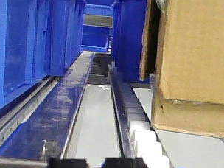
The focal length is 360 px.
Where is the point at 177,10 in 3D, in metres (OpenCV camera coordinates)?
(0.062, -0.070, 0.351)

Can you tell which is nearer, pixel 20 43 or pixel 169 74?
pixel 169 74

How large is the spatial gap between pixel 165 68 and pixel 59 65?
1.190ft

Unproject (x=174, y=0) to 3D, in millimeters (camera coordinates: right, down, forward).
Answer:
(59, -80, 350)

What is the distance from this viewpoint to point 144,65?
1.292 ft

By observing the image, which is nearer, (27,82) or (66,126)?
(66,126)

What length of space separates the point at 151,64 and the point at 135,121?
6.6 centimetres

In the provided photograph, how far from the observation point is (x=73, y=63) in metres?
0.746

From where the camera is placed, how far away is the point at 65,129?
30.6 cm

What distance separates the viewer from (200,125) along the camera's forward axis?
375mm

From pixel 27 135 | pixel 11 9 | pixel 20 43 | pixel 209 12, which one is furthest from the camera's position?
pixel 20 43

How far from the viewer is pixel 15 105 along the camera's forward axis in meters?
0.463

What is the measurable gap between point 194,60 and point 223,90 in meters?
0.042

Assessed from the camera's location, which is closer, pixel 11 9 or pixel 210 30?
pixel 210 30

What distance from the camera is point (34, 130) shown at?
0.302 metres

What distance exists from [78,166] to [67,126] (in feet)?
0.695

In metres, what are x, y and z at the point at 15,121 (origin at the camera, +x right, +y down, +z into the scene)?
(-0.118, 0.047, 0.438)

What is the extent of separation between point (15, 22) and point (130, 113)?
174mm

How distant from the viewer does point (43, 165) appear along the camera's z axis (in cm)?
22.9

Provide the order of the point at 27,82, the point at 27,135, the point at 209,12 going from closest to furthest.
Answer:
1. the point at 27,135
2. the point at 209,12
3. the point at 27,82

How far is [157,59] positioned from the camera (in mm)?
374

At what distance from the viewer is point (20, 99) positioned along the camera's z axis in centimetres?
49.5

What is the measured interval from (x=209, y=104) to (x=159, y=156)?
9.5 cm
